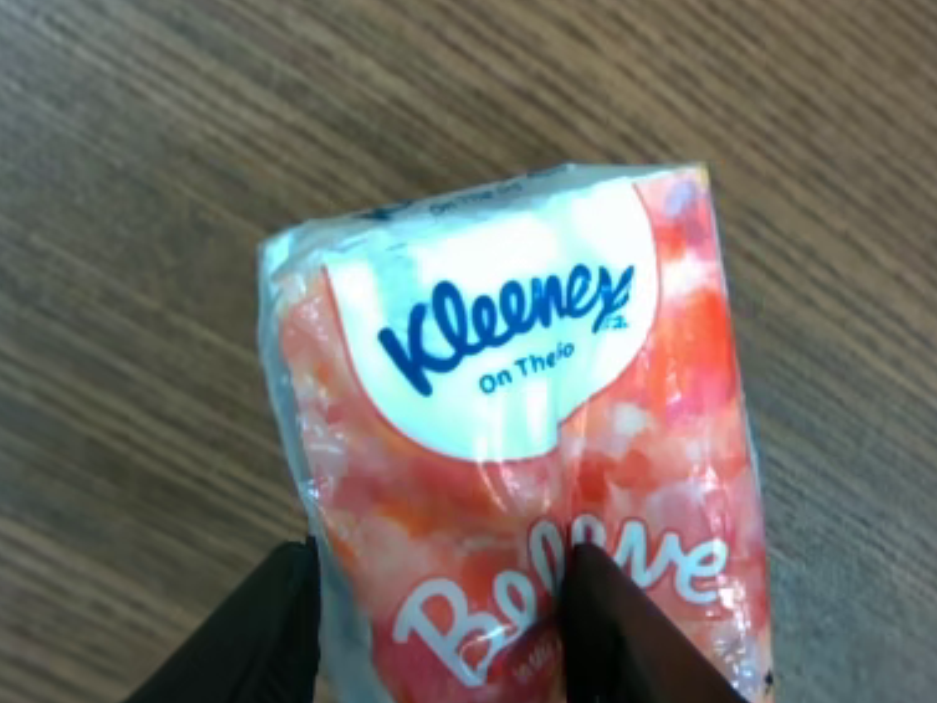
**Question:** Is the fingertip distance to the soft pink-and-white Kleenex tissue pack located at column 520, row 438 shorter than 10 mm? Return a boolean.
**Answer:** false

